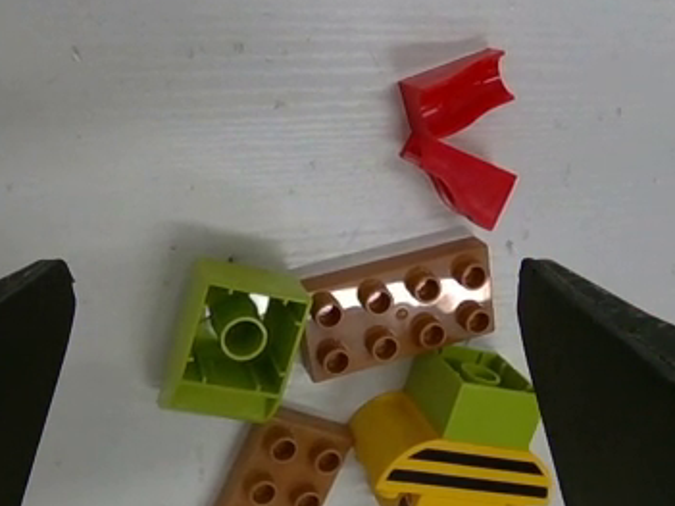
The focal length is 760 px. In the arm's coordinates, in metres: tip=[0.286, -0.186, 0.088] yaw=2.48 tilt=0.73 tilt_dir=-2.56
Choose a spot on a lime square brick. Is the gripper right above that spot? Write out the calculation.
Lime square brick: pixel (474, 397)
Where the gripper would land: (228, 199)
Gap right in the picture ≈ 0.068 m
Gap up in the picture ≈ -0.060 m
Picture right, in the arm's axes = (cos(yaw), sin(yaw)) = (cos(2.48), sin(2.48)) = (-0.789, 0.614)
Picture up, in the arm's axes = (-sin(yaw), cos(yaw)) = (-0.614, -0.789)
Move = gap right × picture right + gap up × picture up = 0.068 × (-0.789, 0.614) + (-0.060) × (-0.614, -0.789) = (-0.017, 0.089) m
Goal = tip + move = (0.286, -0.186) + (-0.017, 0.089) = (0.269, -0.097) m
Length of the move = √((-0.017)² + 0.089²) = 0.091 m
Lined up (within 0.02 m)? 0.091 ≥ 0.02, so no
